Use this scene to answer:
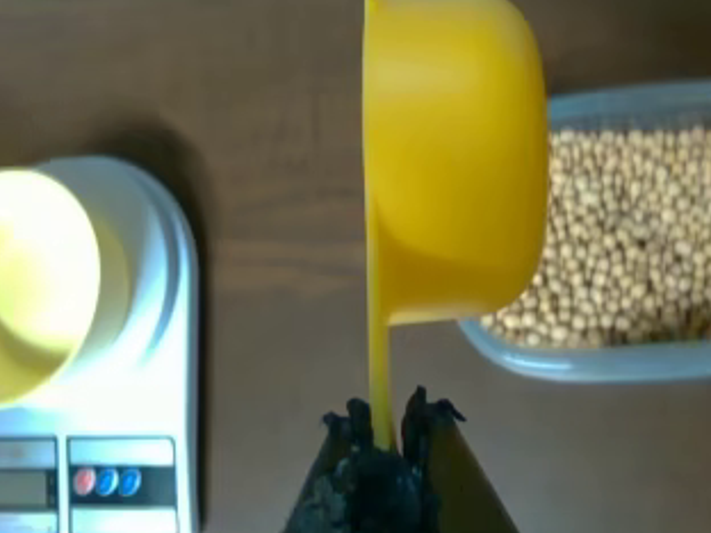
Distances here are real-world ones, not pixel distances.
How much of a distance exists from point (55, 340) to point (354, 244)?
0.171 m

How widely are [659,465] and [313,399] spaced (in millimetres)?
175

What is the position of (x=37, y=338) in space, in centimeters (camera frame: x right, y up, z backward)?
(-17.5, -3.9, -41.4)

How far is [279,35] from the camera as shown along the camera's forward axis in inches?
17.45

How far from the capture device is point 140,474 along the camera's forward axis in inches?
15.97

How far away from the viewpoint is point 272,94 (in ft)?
1.438

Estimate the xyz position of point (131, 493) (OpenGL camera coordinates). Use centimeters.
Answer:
(-12.0, -12.0, -40.7)

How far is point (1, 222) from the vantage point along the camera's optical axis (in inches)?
15.99

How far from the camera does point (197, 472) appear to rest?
40.5 cm

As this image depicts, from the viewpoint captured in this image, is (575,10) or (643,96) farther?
(575,10)

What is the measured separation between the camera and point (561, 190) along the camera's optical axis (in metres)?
0.324

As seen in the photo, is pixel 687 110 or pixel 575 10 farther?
pixel 575 10

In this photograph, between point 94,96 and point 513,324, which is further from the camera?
point 94,96

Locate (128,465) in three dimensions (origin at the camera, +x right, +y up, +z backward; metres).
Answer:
(-0.121, -0.106, -0.408)

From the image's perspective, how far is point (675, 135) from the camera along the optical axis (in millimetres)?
323

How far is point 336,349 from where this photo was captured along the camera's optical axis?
405 mm

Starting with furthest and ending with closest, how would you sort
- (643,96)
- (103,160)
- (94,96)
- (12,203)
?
(94,96) → (103,160) → (12,203) → (643,96)

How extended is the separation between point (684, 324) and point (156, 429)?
10.61 inches

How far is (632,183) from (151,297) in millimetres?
249

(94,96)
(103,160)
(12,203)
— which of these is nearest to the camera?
(12,203)

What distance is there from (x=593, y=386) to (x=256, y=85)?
25.6 cm

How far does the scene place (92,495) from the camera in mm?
414

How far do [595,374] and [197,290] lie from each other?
0.739ft
